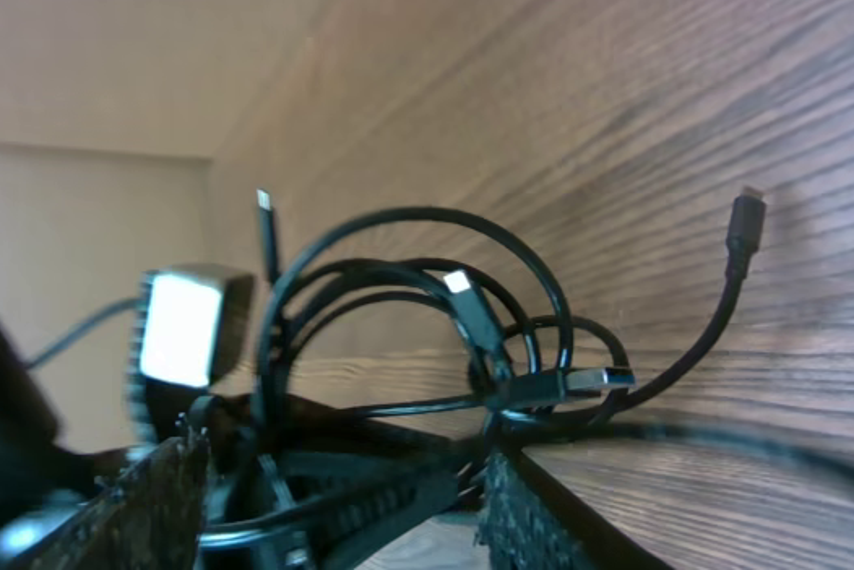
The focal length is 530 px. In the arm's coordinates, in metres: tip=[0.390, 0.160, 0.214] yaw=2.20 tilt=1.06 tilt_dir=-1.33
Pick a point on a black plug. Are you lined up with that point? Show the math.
Black plug: pixel (749, 205)
Going straight down, the gripper lands at: (833, 337)
Gap right in the image: about -0.029 m
Gap up in the image: about 0.053 m
Image right, in the arm's axes = (cos(yaw), sin(yaw)) = (cos(2.20), sin(2.20)) = (-0.589, 0.808)
Image up, in the arm's axes = (-sin(yaw), cos(yaw)) = (-0.808, -0.589)
Move = gap right * image right + gap up * image up = -0.029 * (-0.589, 0.808) + 0.053 * (-0.808, -0.589) = (-0.026, -0.055) m
New position = tip + move = (0.390, 0.160) + (-0.026, -0.055) = (0.364, 0.105) m
Distance to move = sqrt((-0.026)^2 + (-0.055)^2) = 0.061 m
Lined up (within 0.02 m)? 0.061 >= 0.02, so no
